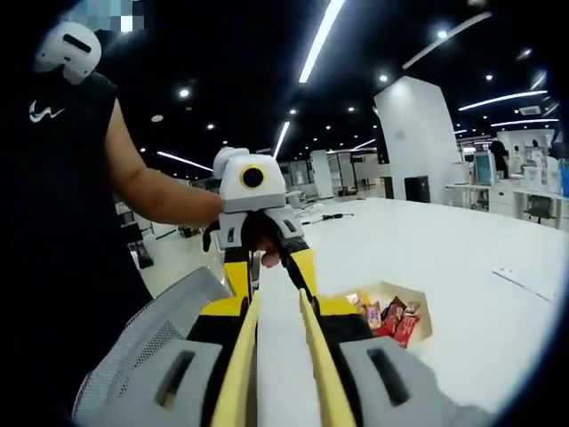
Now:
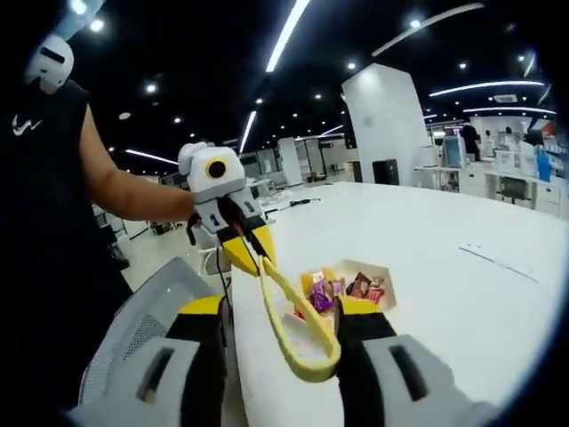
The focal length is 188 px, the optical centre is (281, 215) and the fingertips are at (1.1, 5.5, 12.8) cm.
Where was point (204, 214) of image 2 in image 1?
[236, 225]
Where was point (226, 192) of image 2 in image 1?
[262, 206]
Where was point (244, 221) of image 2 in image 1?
[282, 240]
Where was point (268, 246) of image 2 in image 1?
[309, 278]
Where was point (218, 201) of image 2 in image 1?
[251, 214]
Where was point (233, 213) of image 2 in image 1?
[269, 230]
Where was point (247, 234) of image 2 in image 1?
[284, 257]
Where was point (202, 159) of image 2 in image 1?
[237, 164]
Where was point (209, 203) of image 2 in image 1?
[241, 214]
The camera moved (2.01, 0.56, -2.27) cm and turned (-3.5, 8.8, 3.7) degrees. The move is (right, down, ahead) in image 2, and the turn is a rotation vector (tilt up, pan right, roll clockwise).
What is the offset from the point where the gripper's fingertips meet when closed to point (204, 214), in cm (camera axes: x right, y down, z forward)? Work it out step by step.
Match in image 1: (236, 225)
Lens distortion: small
Without the rotation = (236, 225) rotated by (3.5, -8.8, -3.7) degrees = (205, 218)
Parallax in y = 218 - 214 = 4 px, too small to triangulate
Depth ≈ 22.3 cm
Right of the camera ≈ -9.7 cm
Down from the camera ≈ -0.1 cm
From the fingertips = (right, down, depth) - fingertips = (-9.7, -0.1, 22.3) - (1.1, 5.5, 12.8) = (-10.8, -5.6, 9.5) cm
Between the fingers? no
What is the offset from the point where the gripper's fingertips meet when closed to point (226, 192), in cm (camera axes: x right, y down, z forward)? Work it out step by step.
Match in image 1: (262, 206)
Lens distortion: small
Without the rotation = (262, 206) rotated by (3.5, -8.8, -3.7) degrees = (231, 196)
Parallax in x = 231 - 226 = 5 px, too small to triangulate
Depth ≈ 24.5 cm
Right of the camera ≈ -7.5 cm
Down from the camera ≈ -3.1 cm
From the fingertips = (right, down, depth) - fingertips = (-7.5, -3.1, 24.5) - (1.1, 5.5, 12.8) = (-8.6, -8.6, 11.7) cm
Between the fingers? no
